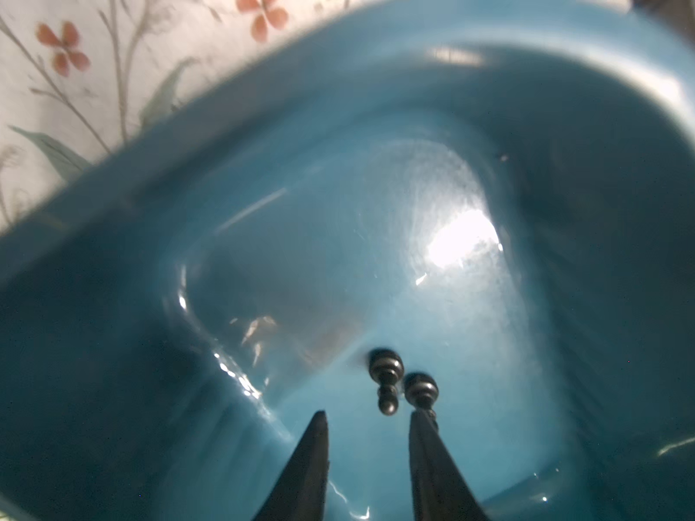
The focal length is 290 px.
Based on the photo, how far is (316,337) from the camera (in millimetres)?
130

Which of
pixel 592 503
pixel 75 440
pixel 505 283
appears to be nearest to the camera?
pixel 75 440

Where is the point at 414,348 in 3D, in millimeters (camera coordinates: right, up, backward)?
(30, -37, -129)

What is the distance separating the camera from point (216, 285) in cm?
12.2

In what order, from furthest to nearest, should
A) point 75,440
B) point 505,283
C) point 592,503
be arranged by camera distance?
point 592,503
point 505,283
point 75,440

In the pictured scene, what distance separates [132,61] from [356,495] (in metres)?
0.22

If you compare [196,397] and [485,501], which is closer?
[196,397]

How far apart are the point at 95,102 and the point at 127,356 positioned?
3.08 inches

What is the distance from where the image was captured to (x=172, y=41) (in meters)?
0.09

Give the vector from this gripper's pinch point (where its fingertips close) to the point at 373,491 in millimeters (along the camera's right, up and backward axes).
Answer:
(10, -78, -80)

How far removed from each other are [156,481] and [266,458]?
0.179 ft

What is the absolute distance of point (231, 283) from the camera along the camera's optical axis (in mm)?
121

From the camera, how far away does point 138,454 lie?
0.10 m

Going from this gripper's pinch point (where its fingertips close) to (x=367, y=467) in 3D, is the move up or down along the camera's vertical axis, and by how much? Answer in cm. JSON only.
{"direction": "down", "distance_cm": 5.9}

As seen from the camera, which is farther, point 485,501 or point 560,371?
point 485,501

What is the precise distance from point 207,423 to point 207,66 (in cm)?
12.7

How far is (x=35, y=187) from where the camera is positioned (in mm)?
113

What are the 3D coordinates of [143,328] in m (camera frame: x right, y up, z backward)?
(-0.073, -0.023, -0.111)

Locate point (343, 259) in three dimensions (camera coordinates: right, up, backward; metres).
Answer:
(-0.001, 0.000, -0.114)

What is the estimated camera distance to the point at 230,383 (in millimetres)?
139

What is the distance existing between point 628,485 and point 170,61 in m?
0.22

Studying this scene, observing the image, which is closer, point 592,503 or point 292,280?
point 292,280

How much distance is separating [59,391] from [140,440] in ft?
0.11

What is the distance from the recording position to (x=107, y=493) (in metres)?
0.09

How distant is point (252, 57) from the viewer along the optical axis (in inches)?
3.60

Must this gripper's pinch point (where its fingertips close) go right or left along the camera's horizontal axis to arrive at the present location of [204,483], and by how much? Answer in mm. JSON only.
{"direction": "left", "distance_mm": 62}

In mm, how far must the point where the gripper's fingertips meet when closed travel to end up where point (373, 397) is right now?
51
